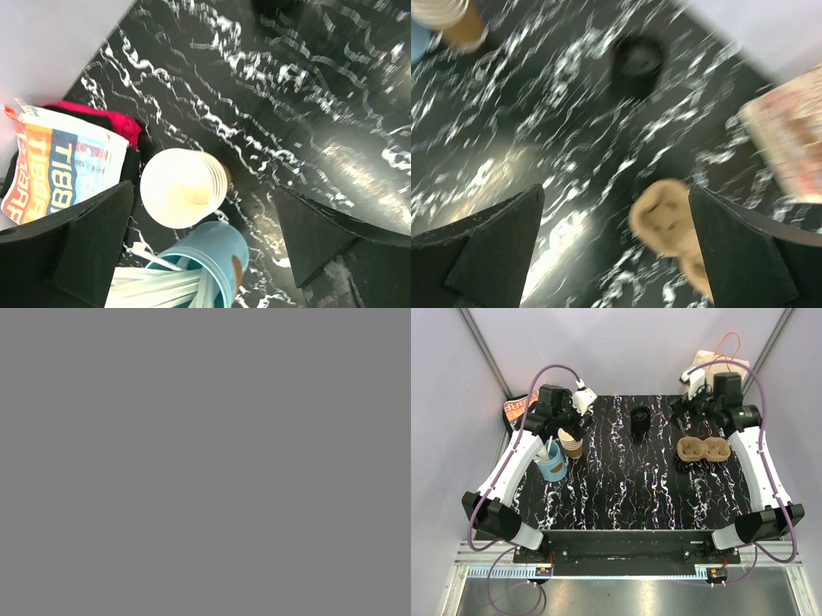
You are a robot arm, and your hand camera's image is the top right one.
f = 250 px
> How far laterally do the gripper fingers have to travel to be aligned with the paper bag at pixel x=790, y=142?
29.1 centimetres to the right
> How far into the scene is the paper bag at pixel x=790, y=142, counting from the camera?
roughly 42.0 centimetres
